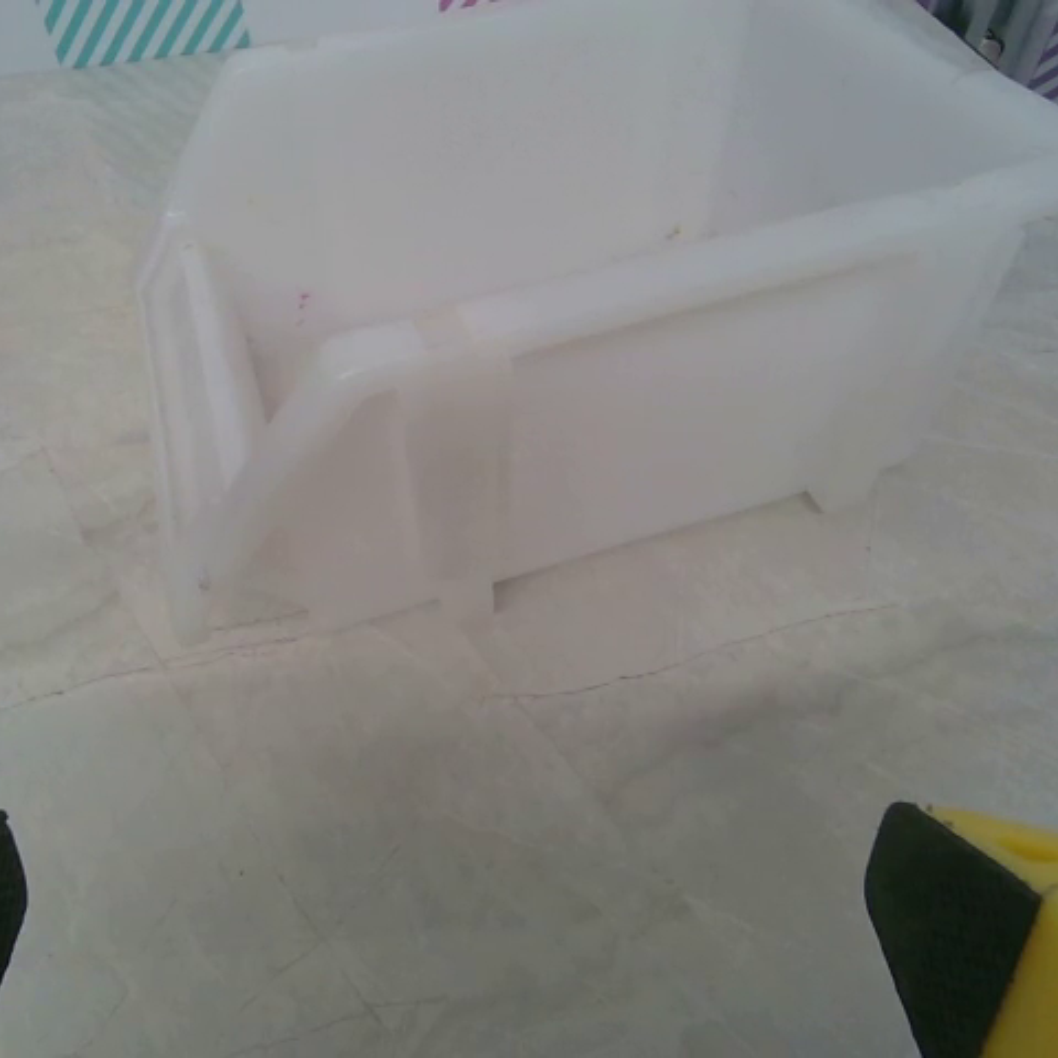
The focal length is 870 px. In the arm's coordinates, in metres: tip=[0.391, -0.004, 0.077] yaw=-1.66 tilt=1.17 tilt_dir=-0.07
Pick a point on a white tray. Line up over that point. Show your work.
White tray: pixel (618, 333)
Where the gripper would land: (468, 1004)
Error right in the image ≈ 0.030 m
Error up in the image ≈ 0.082 m
Image right, in the arm's axes = (cos(yaw), sin(yaw)) = (cos(-1.66), sin(-1.66)) = (-0.089, -0.996)
Image up, in the arm's axes = (-sin(yaw), cos(yaw)) = (0.996, -0.089)
Move = error right * image right + error up * image up = 0.030 * (-0.089, -0.996) + 0.082 * (0.996, -0.089) = (0.079, -0.037) m
New position = tip + move = (0.391, -0.004) + (0.079, -0.037) = (0.470, -0.041) m
Distance to move = sqrt(0.079^2 + (-0.037)^2) = 0.087 m
Lined up before moving (within 0.02 m)? 0.087 >= 0.02, so no
